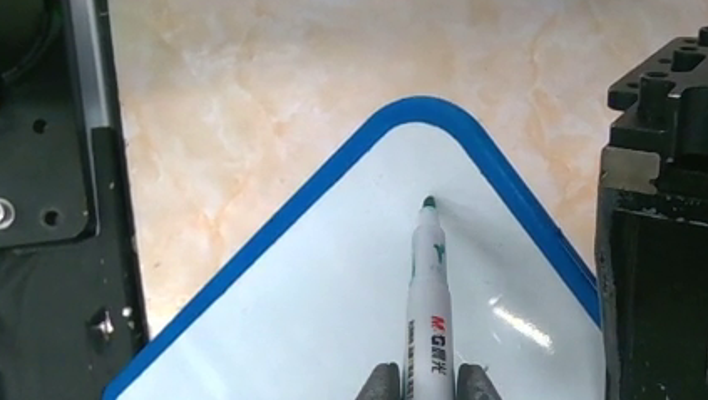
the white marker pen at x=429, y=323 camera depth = 13.8 cm
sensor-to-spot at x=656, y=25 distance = 35.0 cm
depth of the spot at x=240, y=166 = 34.4 cm
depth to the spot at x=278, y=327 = 23.5 cm
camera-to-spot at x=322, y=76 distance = 34.9 cm
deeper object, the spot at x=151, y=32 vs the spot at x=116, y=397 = the spot at x=151, y=32
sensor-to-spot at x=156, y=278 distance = 33.7 cm
